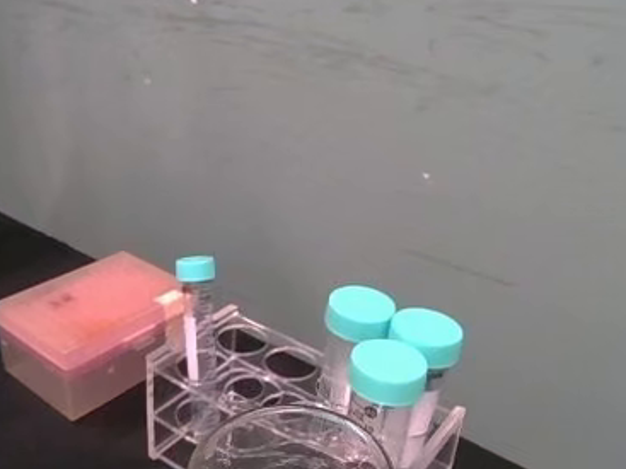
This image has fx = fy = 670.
How far back from the lens is the spot at (14, 79) (inches)?
About 41.8 in.

Of the spot at (376, 174) and the spot at (372, 391), which sits deeper in the scene?
The spot at (376, 174) is further.

How far away does the spot at (599, 110) sit from the point where this was shot (inches)?
I'd estimate 24.1 in.

Depth of the spot at (297, 229) from the viewer (inches)?
The depth is 32.9 in.

Does the spot at (446, 420) appear deeper in the image than the spot at (116, 16)? (Y/N)
N

How far does the spot at (376, 174) sit from the spot at (116, 16) (inches)?
16.8 in or so.

